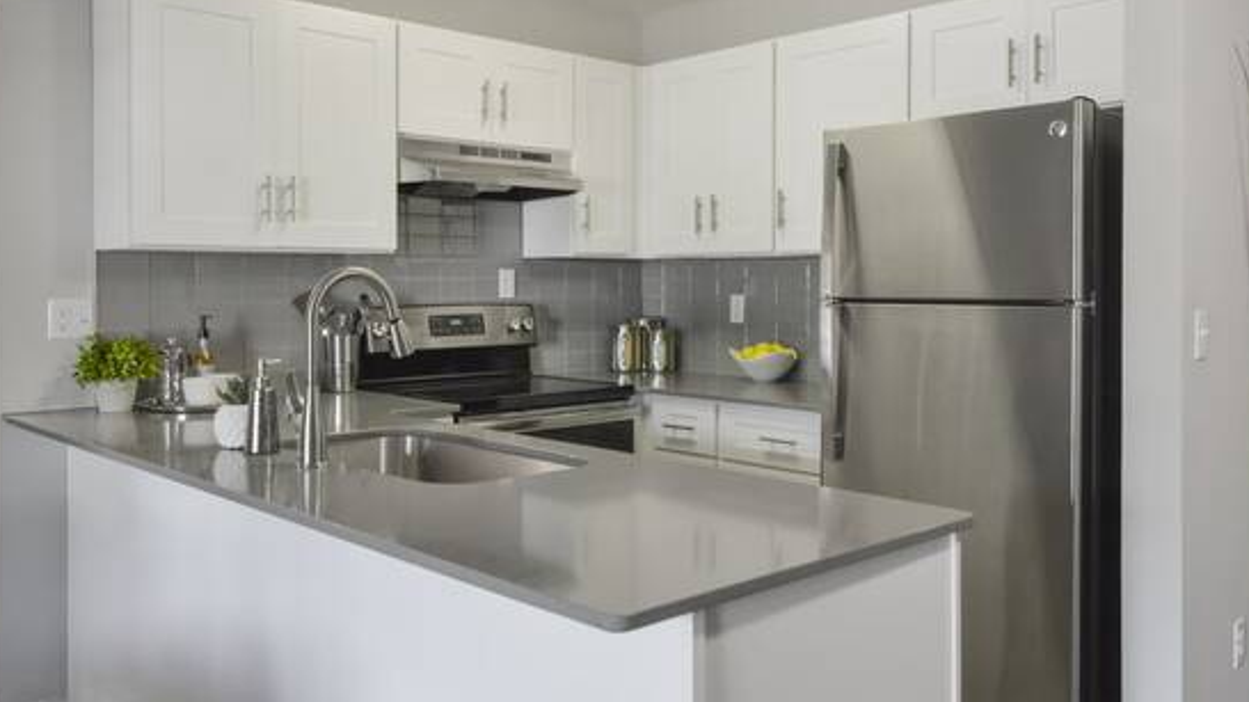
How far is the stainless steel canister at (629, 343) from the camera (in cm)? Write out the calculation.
Endpoints: (630, 320), (628, 374)
Physical span ≈ 22.9 cm
Apparent span = √((630 - 628)² + (374 - 320)²) = 54 px
Focal length ≈ 1060 px
Distance from the camera = focal length · physical span / apparent span = 1060 · 22.9 / 54 = 449.5 cm
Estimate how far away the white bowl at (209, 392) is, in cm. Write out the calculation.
Endpoints: (184, 377), (235, 377)
Physical span ≈ 14.3 cm
Apparent span = 235 - 184 = 51 px
Distance from the camera = focal length · physical span / apparent span = 1060 · 14.3 / 51 = 297.2 cm
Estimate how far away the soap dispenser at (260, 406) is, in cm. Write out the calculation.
Endpoints: (263, 358), (261, 455)
Physical span ≈ 20.2 cm
Apparent span = √((263 - 261)² + (455 - 358)²) = 97 px
Distance from the camera = focal length · physical span / apparent span = 1060 · 20.2 / 97 = 220.7 cm
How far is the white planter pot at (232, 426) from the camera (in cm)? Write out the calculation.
Endpoints: (230, 403), (230, 450)
Physical span ≈ 10.0 cm
Apparent span = 450 - 403 = 47 px
Distance from the camera = focal length · physical span / apparent span = 1060 · 10.0 / 47 = 225.5 cm
